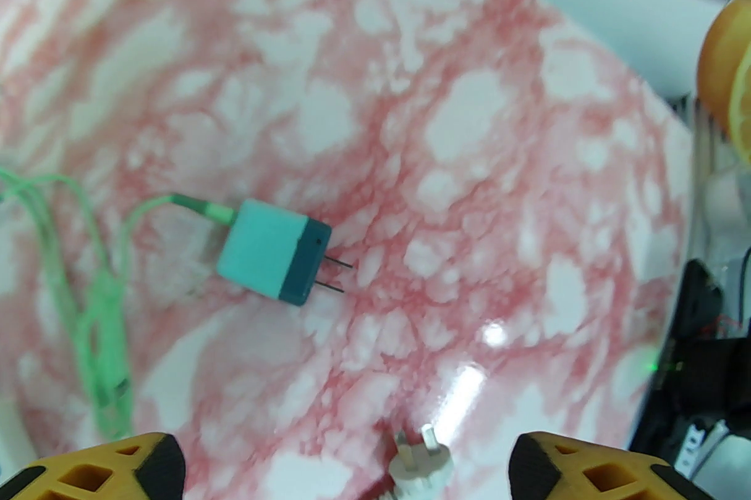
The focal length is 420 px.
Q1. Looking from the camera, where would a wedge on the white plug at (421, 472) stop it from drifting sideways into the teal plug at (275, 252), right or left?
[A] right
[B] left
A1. B

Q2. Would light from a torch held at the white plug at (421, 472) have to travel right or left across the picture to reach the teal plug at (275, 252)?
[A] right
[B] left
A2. B

